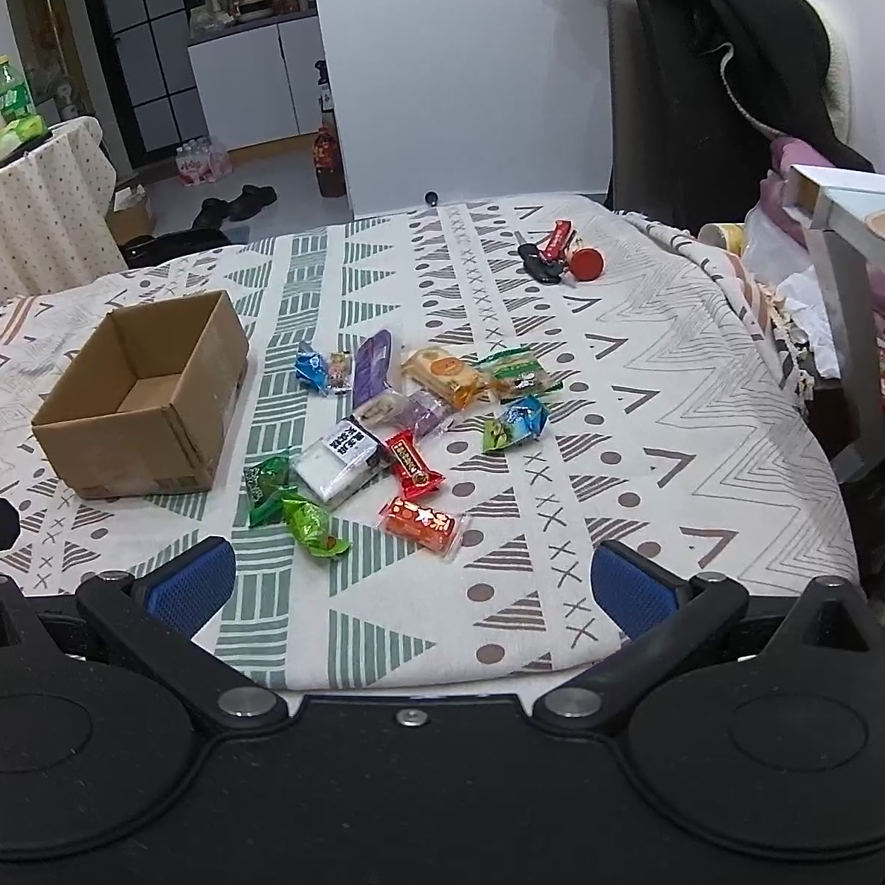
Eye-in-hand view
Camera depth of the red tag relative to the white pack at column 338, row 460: farther.
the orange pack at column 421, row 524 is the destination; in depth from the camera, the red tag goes closer
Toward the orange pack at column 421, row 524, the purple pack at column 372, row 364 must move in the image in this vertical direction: down.
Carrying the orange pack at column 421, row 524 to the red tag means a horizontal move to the right in the frame.
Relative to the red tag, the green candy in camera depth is closer.
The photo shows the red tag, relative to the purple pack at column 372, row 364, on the right.
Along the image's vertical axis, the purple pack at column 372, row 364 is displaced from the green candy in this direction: up.
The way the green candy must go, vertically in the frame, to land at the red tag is up.
